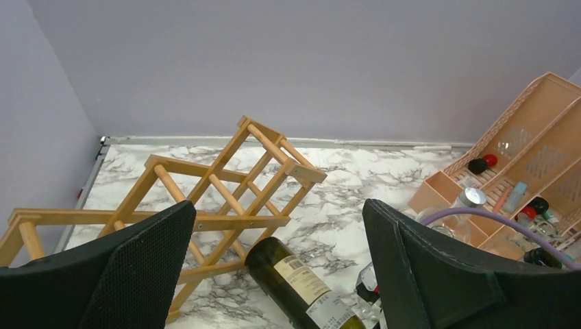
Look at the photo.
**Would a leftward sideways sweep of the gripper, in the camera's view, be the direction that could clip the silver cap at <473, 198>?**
no

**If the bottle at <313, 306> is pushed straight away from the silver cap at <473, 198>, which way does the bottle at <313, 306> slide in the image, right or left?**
left

